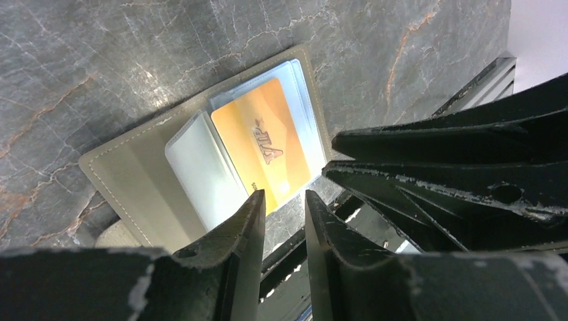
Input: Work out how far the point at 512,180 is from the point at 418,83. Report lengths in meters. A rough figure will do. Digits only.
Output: 0.25
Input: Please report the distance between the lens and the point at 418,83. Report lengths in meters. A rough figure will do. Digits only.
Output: 0.33
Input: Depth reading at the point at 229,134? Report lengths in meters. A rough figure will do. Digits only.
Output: 0.18
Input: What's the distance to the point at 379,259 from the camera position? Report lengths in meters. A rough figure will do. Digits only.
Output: 0.07
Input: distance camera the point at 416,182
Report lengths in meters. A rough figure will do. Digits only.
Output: 0.13
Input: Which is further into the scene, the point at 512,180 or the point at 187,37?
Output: point at 187,37
